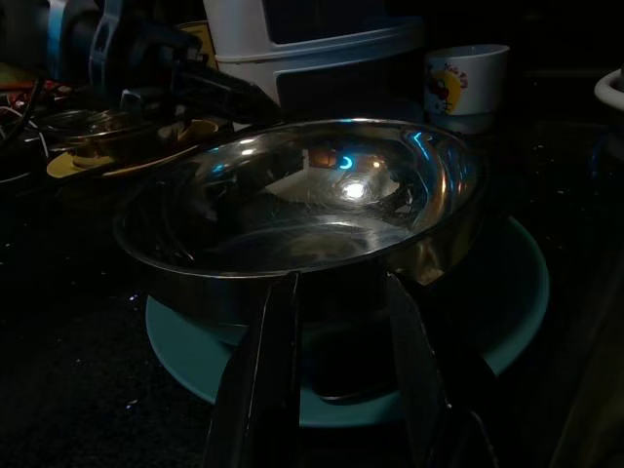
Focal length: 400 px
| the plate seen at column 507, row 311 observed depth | 18 cm |
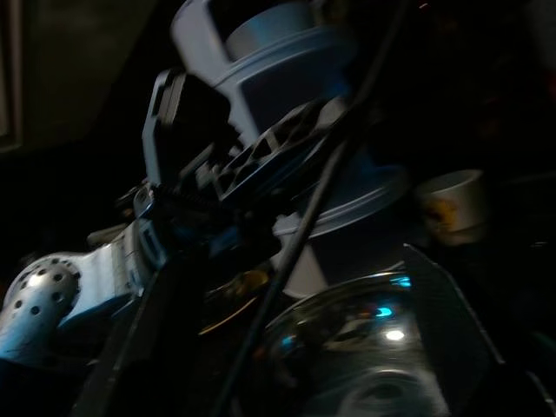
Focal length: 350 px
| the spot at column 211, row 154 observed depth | 18 cm |
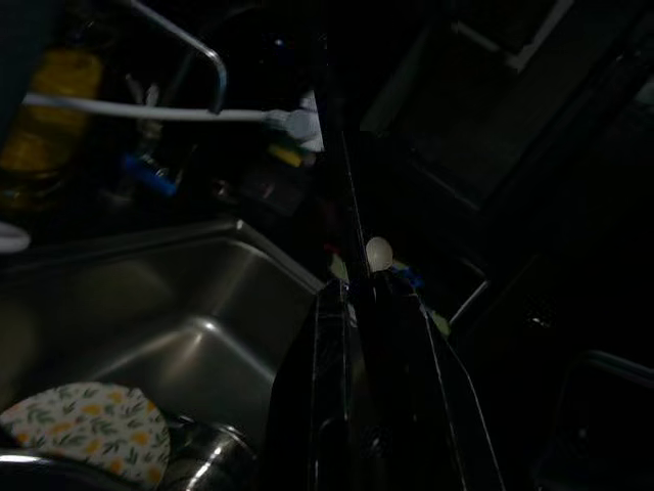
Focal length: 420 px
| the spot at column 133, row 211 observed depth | 52 cm |
